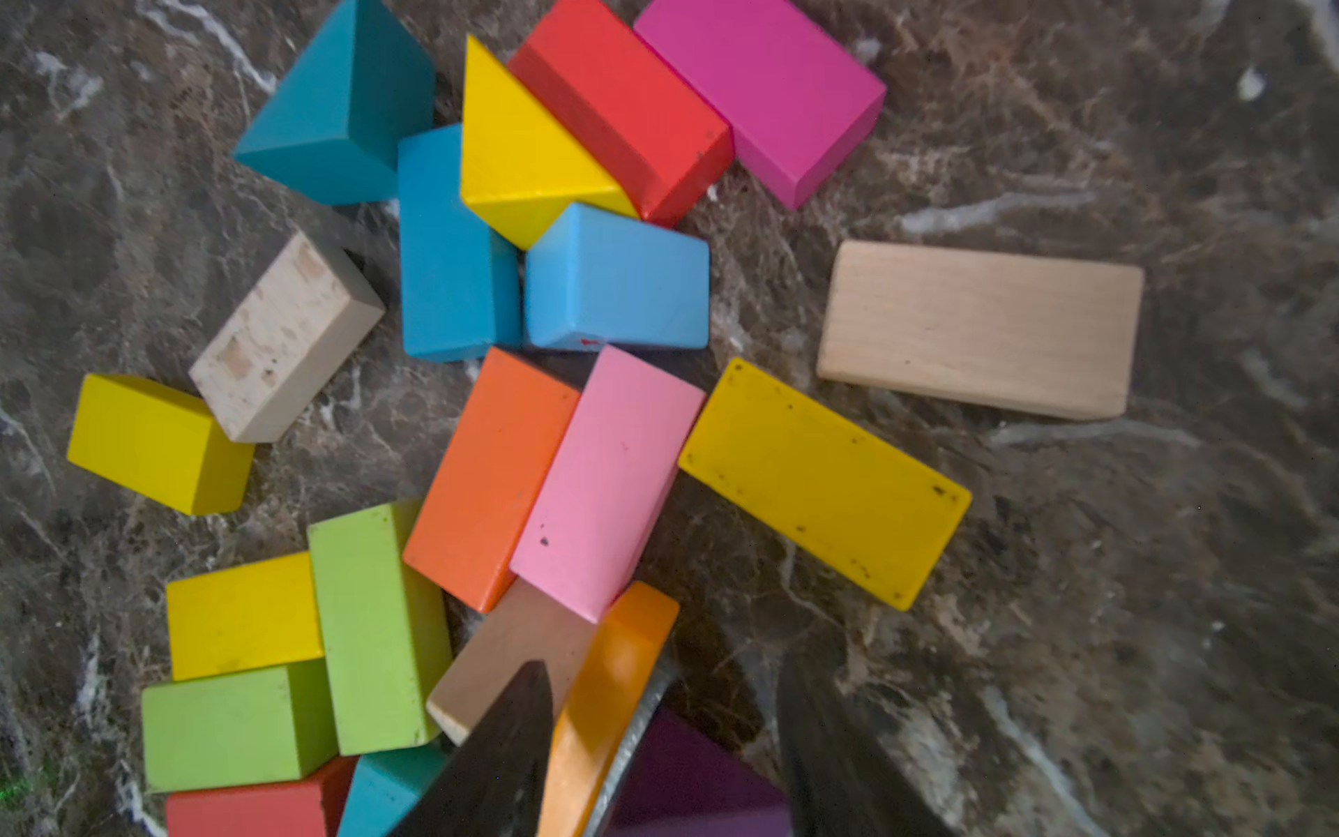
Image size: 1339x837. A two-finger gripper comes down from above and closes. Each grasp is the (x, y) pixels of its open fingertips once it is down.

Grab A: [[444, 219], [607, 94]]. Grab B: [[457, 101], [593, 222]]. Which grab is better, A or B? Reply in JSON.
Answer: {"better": "A", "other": "finger_hits_object"}

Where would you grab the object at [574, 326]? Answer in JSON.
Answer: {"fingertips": [[434, 248], [651, 107]]}

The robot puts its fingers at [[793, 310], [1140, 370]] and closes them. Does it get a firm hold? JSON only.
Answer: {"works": true}

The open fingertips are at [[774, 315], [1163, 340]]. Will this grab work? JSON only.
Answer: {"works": true}

